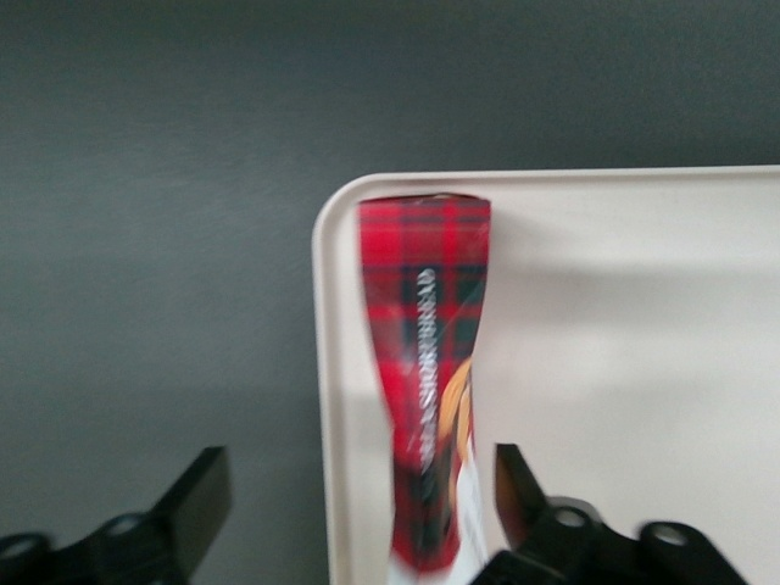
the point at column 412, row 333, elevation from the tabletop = 11.0 centimetres.
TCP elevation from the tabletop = 8.9 centimetres.
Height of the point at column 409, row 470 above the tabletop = 10.7 centimetres.
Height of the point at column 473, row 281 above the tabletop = 10.6 centimetres.
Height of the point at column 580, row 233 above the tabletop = 0.0 centimetres.
